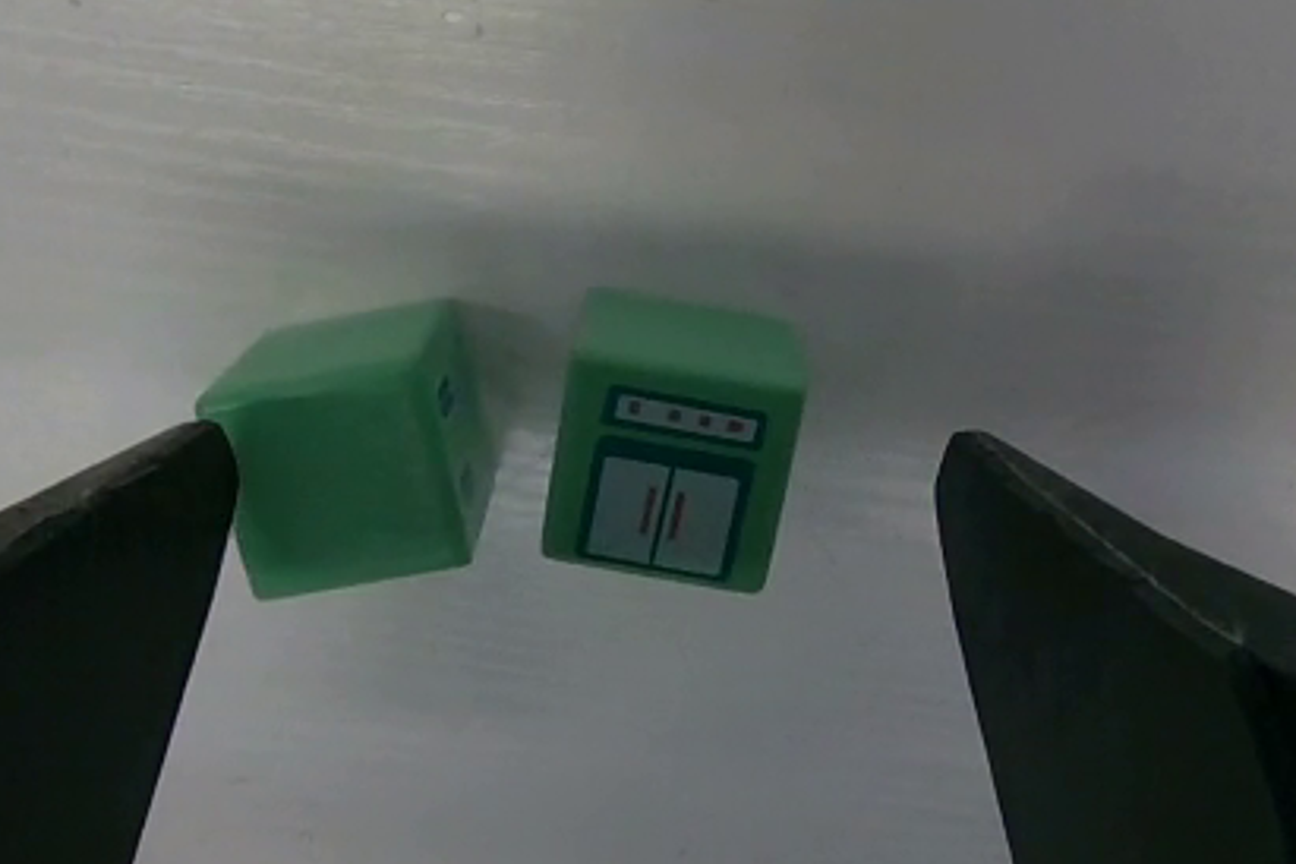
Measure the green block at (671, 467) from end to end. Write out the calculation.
Actual span ≈ 3.8 cm
Endpoints: (652, 573), (701, 306)
Span in pixels = sqrt((701 - 652)^2 + (573 - 306)^2) = 271 px
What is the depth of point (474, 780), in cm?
20.3
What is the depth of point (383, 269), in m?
0.180
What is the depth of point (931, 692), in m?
0.197
